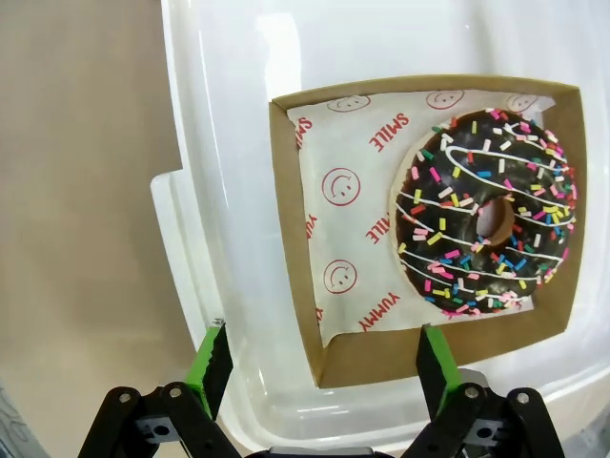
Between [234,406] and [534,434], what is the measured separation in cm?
15.4

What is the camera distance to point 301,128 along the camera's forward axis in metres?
0.150

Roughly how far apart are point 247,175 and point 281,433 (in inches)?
5.93

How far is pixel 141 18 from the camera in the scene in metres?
0.139

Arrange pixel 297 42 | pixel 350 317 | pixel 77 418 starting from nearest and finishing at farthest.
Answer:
pixel 297 42
pixel 350 317
pixel 77 418

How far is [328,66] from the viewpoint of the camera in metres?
0.143

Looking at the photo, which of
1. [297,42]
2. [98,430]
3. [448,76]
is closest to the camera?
[98,430]

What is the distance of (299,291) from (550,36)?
0.634 feet

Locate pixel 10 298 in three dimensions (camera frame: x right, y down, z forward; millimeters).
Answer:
(-226, 46, 190)

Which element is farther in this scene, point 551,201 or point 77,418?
point 77,418

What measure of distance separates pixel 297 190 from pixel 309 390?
118 millimetres

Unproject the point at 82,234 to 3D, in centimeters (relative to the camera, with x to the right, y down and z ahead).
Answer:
(-13.2, -0.2, 17.5)

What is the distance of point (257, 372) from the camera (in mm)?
180

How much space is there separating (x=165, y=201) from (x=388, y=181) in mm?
102

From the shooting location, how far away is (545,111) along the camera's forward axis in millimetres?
132

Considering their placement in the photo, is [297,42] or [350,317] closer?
[297,42]

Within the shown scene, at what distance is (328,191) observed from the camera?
0.520ft

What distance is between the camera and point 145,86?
0.151 meters

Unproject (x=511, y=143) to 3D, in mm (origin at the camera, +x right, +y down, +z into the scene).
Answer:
(81, -37, 115)

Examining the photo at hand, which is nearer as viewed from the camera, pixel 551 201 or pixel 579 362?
pixel 551 201

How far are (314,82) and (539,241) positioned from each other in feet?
0.408

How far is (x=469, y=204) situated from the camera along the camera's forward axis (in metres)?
0.121

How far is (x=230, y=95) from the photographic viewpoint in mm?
145
